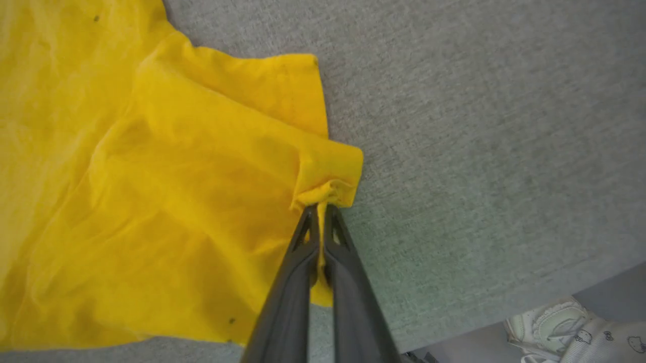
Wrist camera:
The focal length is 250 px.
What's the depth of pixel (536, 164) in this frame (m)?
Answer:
Roughly 0.104 metres
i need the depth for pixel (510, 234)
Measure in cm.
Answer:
Roughly 10.8 centimetres
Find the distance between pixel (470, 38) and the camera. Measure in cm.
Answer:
Roughly 10.6 centimetres
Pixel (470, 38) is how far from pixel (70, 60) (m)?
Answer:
Roughly 0.202 metres
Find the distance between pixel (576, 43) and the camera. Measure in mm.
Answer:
Roughly 99 millimetres
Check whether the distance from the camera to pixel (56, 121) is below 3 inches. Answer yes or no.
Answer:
No
